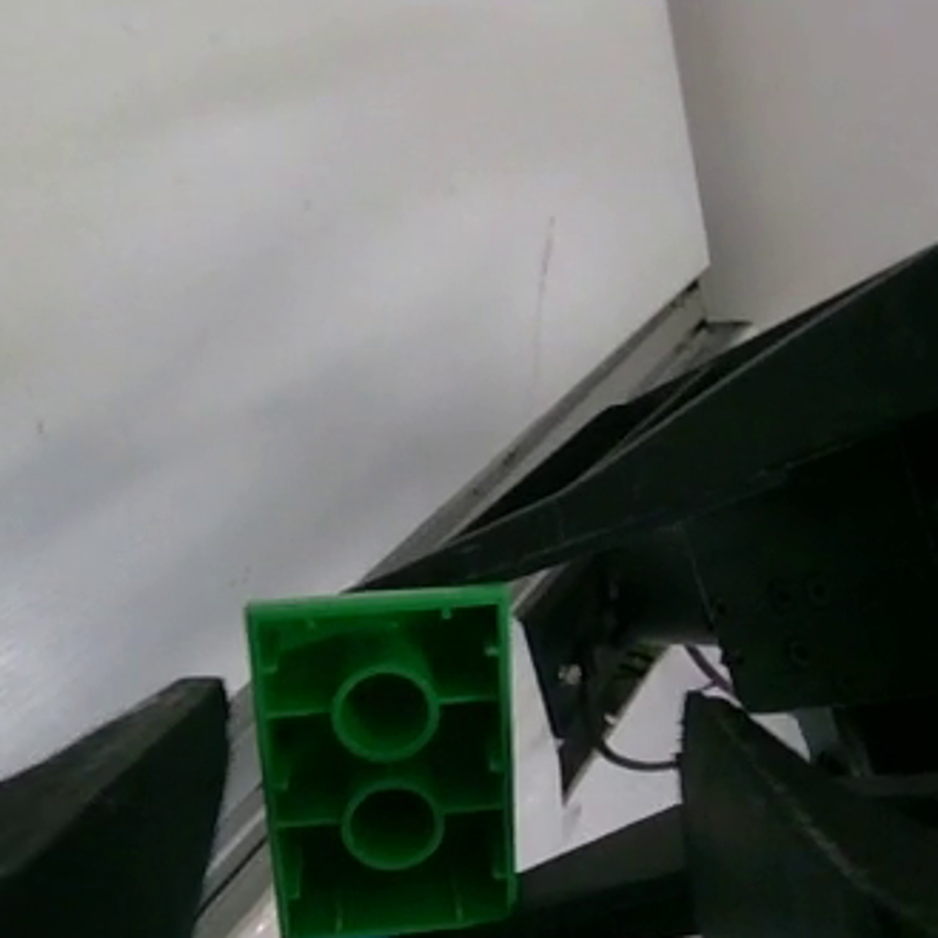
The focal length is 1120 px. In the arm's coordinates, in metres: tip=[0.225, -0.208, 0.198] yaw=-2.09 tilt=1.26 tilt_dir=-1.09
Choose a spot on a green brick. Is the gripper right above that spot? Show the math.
Green brick: at (380, 691)
Spot straight below the gripper: (444, 711)
Gap right in the image ≈ -0.010 m
Gap up in the image ≈ 0.003 m
Image right, in the arm's axes = (cos(yaw), sin(yaw)) = (cos(-2.09), sin(-2.09)) = (-0.496, -0.868)
Image up, in the arm's axes = (-sin(yaw), cos(yaw)) = (0.868, -0.496)
Move = gap right × image right + gap up × image up = -0.010 × (-0.496, -0.868) + 0.003 × (0.868, -0.496) = (0.008, 0.007) m
Goal = tip + move = (0.225, -0.208) + (0.008, 0.007) = (0.233, -0.201) m
Distance to move = √(0.008² + 0.007²) = 0.011 m
Lined up (within 0.02 m)? 0.011 < 0.02, so yes
